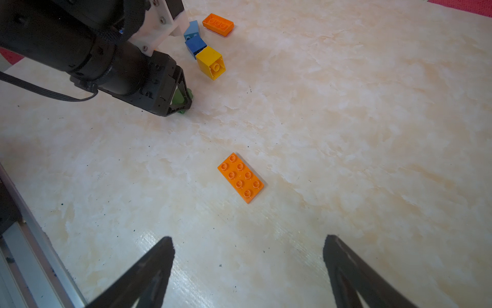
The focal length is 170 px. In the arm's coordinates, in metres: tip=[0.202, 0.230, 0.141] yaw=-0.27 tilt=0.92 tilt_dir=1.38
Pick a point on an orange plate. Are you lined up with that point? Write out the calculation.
Orange plate: pixel (245, 182)
Going straight down, the gripper lands at: (258, 242)
Error right in the picture ≈ -0.017 m
Error up in the picture ≈ 0.068 m
Picture right, in the arm's axes = (cos(yaw), sin(yaw)) = (cos(-0.27), sin(-0.27)) = (0.964, -0.267)
Picture up, in the arm's axes = (-sin(yaw), cos(yaw)) = (0.267, 0.964)
Move = error right × picture right + error up × picture up = -0.017 × (0.964, -0.267) + 0.068 × (0.267, 0.964) = (0.002, 0.070) m
New position = tip + move = (0.202, 0.230) + (0.002, 0.070) = (0.204, 0.300) m
Distance to move = √(0.002² + 0.070²) = 0.070 m
Lined up (within 0.02 m)? 0.070 ≥ 0.02, so no
